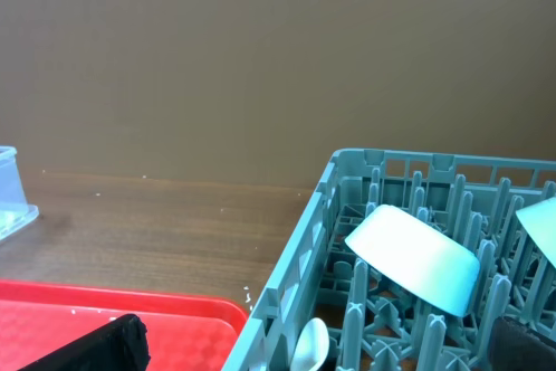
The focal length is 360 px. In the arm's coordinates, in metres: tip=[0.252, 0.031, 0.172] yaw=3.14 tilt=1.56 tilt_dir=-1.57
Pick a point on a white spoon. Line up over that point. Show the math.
White spoon: at (310, 357)
Going straight down, the gripper lands: below the image
Gap right in the image ≈ -0.003 m
Gap up in the image ≈ 0.126 m
Image right, in the arm's axes = (cos(yaw), sin(yaw)) = (cos(3.14), sin(3.14)) = (-1.000, 0.002)
Image up, in the arm's axes = (-sin(yaw), cos(yaw)) = (-0.002, -1.000)
Move = gap right · image right + gap up · image up = -0.003 · (-1.000, 0.002) + 0.126 · (-0.002, -1.000) = (0.003, -0.126) m
Target = tip + move = (0.252, 0.031) + (0.003, -0.126) = (0.255, -0.095) m
Length of the move = √(0.003² + (-0.126)²) = 0.126 m
Lined up to begin with (within 0.02 m)? 0.126 ≥ 0.02, so no
